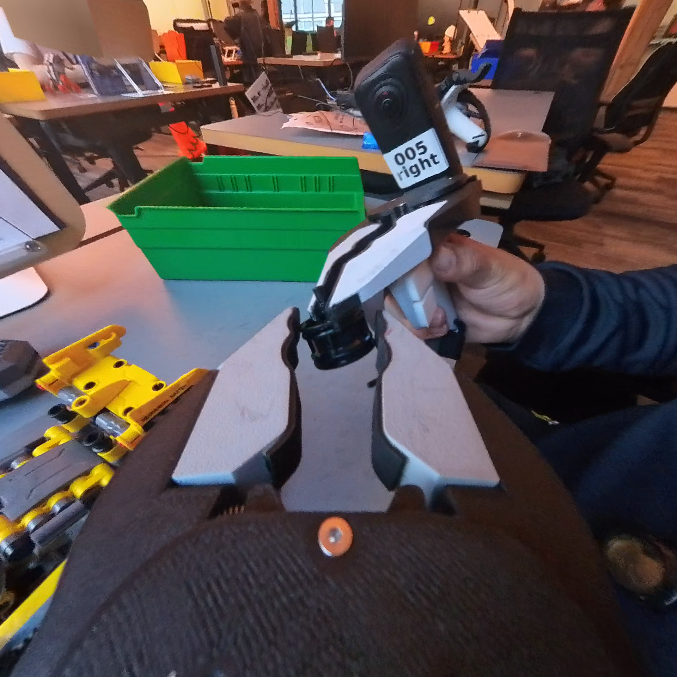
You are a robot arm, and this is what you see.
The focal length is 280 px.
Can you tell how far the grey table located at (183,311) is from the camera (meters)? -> 0.344 meters
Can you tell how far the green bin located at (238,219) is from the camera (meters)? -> 0.319 meters
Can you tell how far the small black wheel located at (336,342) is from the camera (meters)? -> 0.125 meters
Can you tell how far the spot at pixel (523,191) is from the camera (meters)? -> 1.228 meters
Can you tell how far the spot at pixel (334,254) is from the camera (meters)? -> 0.171 meters
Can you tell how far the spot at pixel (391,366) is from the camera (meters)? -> 0.095 meters
